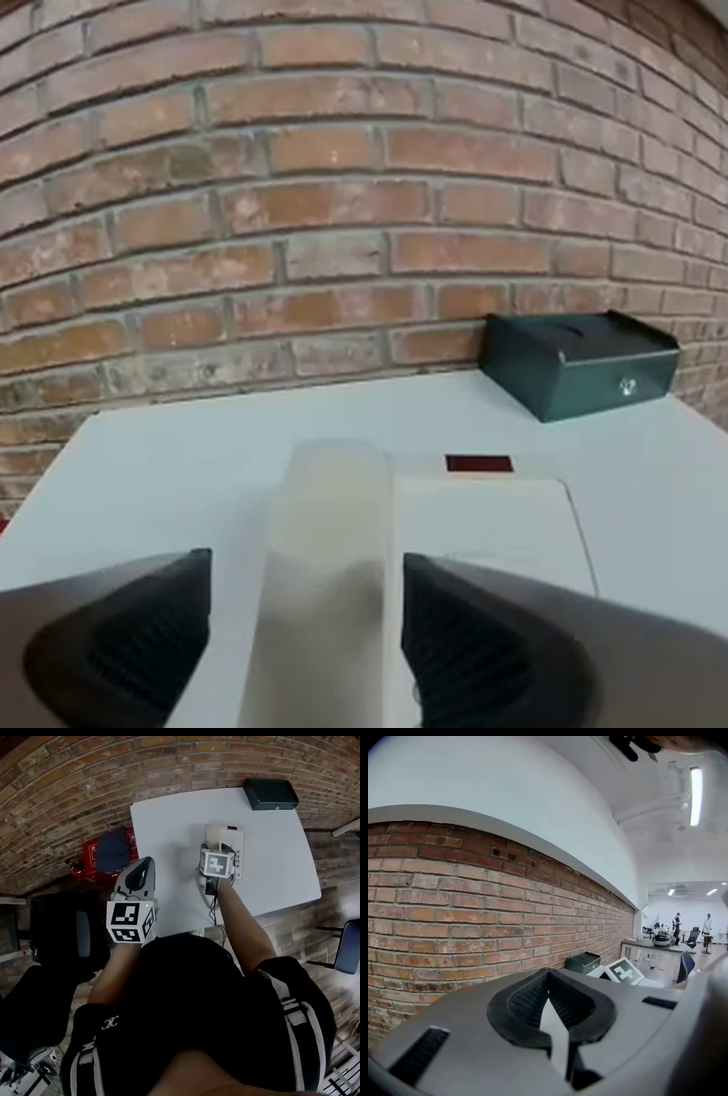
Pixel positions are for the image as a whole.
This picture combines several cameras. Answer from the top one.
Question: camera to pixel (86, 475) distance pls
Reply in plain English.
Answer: Looks like 0.252 m.

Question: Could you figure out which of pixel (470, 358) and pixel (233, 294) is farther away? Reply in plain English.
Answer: Pixel (470, 358) is more distant.

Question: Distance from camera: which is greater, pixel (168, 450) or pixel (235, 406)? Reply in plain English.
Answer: Pixel (235, 406) is further.

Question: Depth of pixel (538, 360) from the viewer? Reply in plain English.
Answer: 0.357 m from the camera.

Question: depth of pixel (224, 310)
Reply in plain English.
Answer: The depth is 0.360 m.

